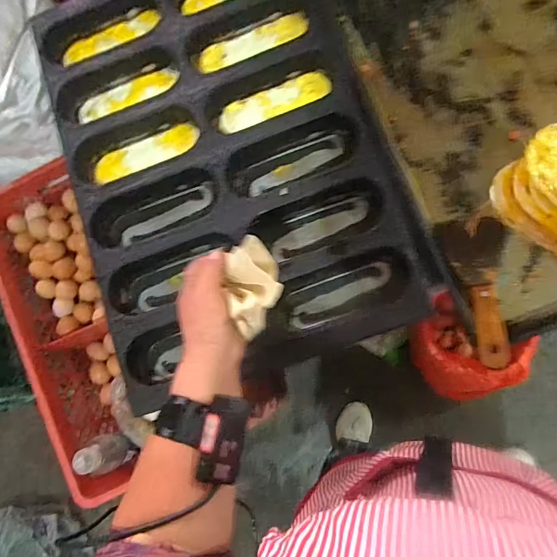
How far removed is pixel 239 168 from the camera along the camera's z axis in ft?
1.89

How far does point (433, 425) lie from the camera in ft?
3.95

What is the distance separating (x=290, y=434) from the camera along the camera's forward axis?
1.24 m

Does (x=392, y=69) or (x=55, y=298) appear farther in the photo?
(x=55, y=298)

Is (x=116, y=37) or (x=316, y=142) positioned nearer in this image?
(x=316, y=142)

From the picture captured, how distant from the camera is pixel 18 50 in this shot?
2.487 feet

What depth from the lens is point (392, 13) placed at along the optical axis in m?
0.57

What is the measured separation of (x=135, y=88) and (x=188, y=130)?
4.63 inches

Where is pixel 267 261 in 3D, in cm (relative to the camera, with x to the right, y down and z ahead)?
(-0.9, -1.6, 43.3)

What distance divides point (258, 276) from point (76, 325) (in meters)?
0.69

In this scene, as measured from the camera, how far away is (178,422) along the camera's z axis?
1.220 feet

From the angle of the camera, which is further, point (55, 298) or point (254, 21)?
point (55, 298)

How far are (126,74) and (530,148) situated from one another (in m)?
0.60

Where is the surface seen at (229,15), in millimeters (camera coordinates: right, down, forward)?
(-65, -373, 627)

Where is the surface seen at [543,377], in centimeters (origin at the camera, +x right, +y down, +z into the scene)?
(79.0, 29.6, 113.0)

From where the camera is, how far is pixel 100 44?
27.33 inches

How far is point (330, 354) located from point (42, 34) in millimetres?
989

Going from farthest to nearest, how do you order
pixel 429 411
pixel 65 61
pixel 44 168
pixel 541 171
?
pixel 429 411
pixel 44 168
pixel 65 61
pixel 541 171

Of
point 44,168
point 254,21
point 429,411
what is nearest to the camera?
point 254,21

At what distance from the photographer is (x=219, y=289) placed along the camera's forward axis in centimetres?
41.7

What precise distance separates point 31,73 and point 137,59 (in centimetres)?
24.3

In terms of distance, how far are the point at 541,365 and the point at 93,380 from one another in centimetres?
120.3

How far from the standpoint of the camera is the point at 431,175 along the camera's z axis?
0.54m
